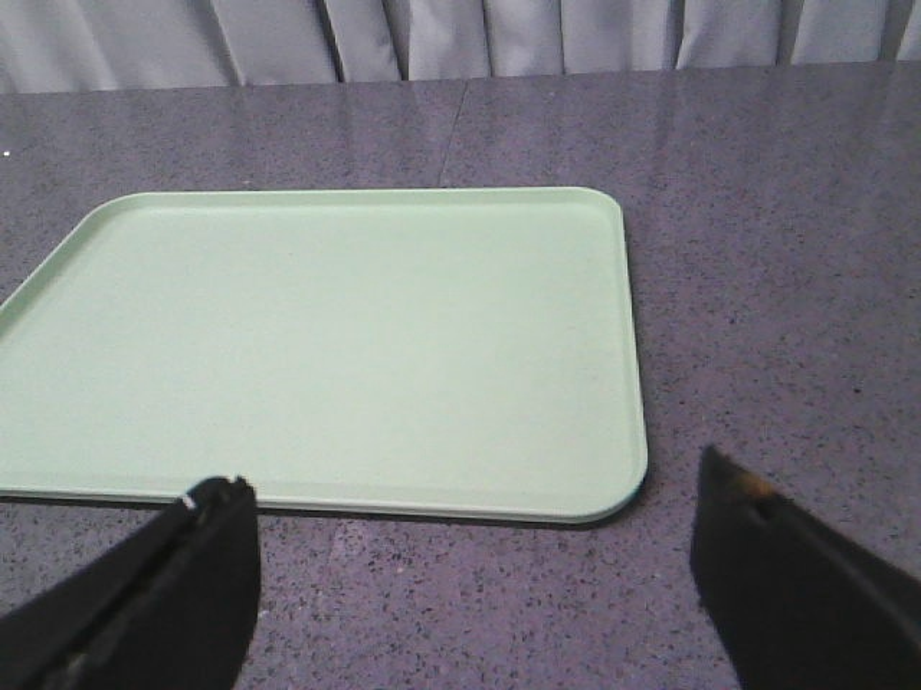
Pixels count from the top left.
finger-to-green tray @ (413, 351) gap ... 27cm.
